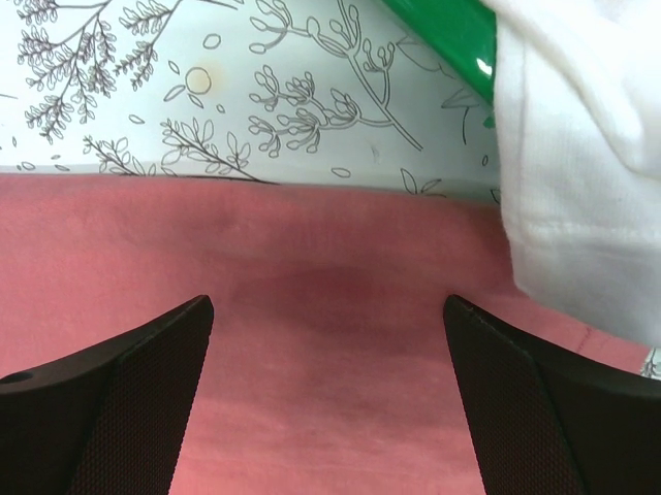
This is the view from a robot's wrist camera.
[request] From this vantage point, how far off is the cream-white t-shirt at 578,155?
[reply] 7.3 cm
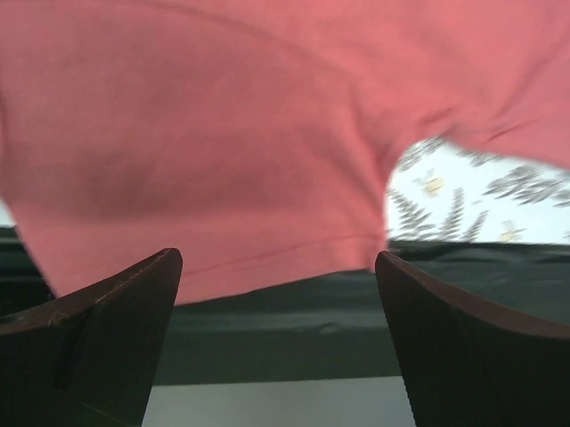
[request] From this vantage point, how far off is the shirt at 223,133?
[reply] 17.0 cm
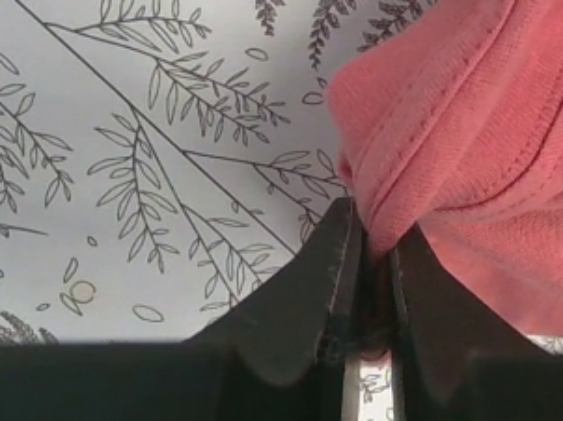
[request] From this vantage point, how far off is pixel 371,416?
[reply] 21.3 cm
